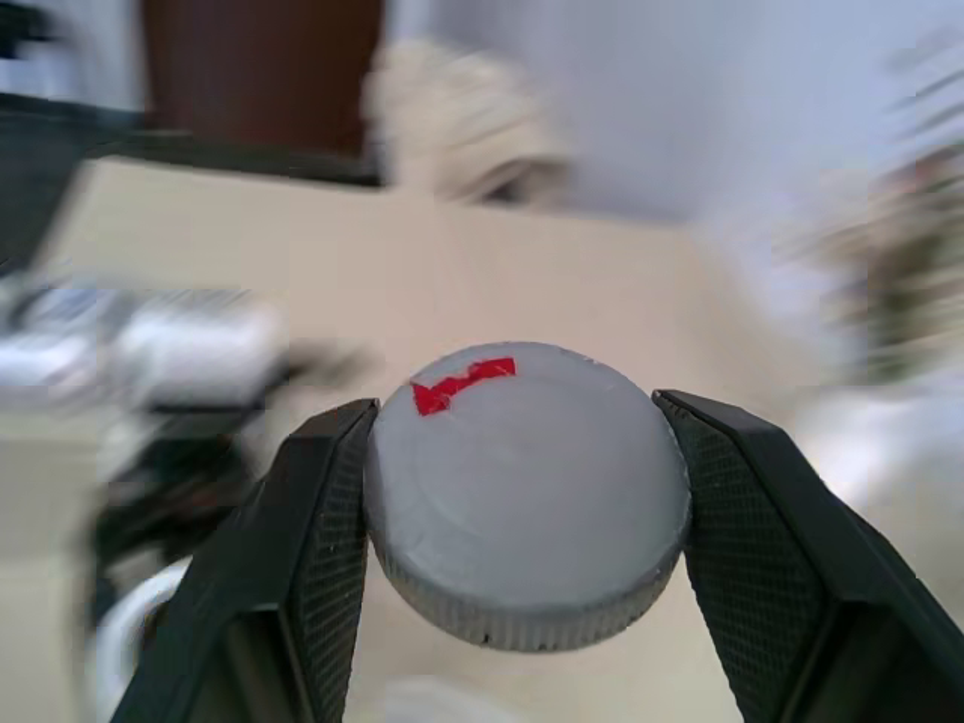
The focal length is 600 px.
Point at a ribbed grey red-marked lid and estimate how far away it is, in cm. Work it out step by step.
Pixel: (527, 493)
Endpoints: (366, 497), (689, 497)
Apparent span = 689 - 366 = 323 px
Real span ≈ 4.5 cm
Depth = focal length × real span / apparent span = 600 × 4.5 / 323 = 8.4 cm
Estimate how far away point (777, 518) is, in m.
0.064
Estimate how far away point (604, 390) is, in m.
0.094
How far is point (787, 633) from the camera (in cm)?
6.3
